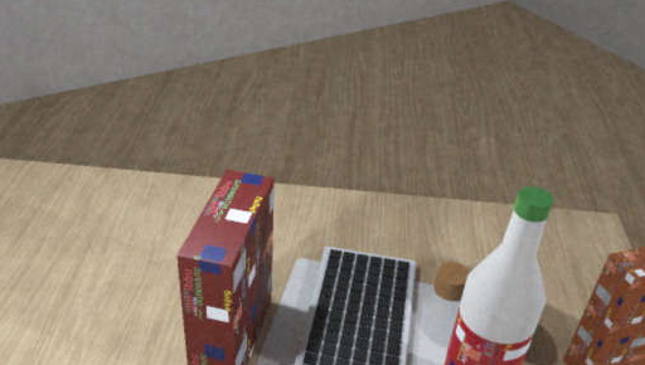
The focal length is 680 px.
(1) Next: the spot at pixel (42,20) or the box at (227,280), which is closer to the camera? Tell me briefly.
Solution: The box at (227,280) sits closer.
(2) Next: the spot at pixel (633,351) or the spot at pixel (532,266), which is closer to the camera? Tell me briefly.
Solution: The spot at pixel (532,266) sits closer.
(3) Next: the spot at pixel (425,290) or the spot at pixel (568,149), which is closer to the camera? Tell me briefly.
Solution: The spot at pixel (425,290) sits closer.
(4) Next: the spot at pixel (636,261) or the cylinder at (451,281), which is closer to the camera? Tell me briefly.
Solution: The spot at pixel (636,261) sits closer.
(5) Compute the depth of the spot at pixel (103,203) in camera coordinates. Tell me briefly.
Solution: 40.9 inches, roughly.
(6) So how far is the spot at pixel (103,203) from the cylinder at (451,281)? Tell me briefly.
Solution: The distance is about 21.2 inches.
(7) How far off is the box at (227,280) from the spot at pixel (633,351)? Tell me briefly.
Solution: About 19.2 inches, straight-line.
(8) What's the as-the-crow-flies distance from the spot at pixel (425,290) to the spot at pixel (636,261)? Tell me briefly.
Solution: My estimate is 11.0 inches.
